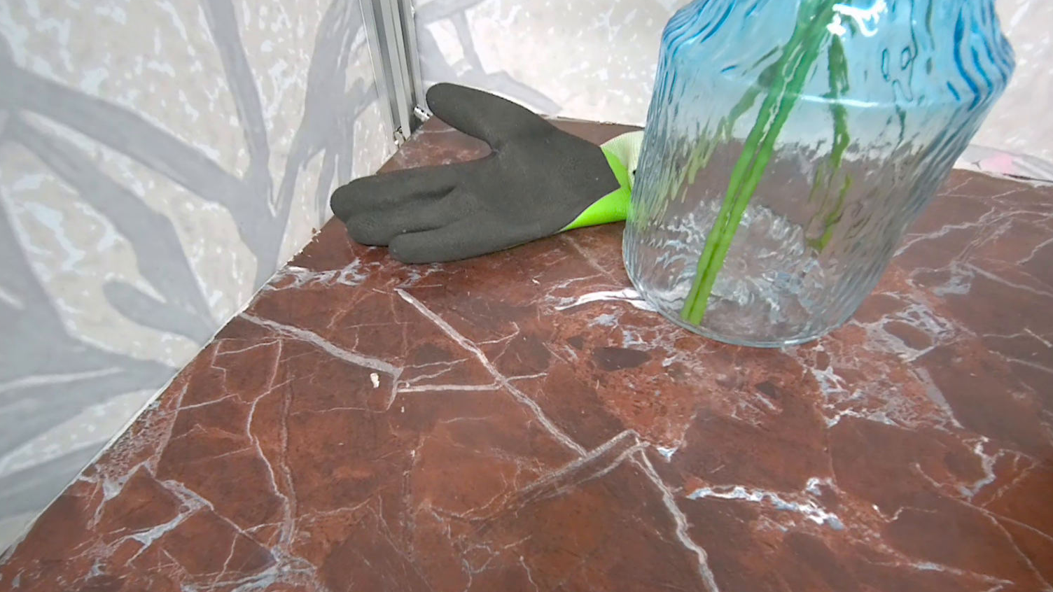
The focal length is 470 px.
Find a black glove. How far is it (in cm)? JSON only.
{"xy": [457, 210], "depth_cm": 28.8}
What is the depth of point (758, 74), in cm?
17.0
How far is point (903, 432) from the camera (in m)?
0.201
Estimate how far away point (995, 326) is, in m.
0.235
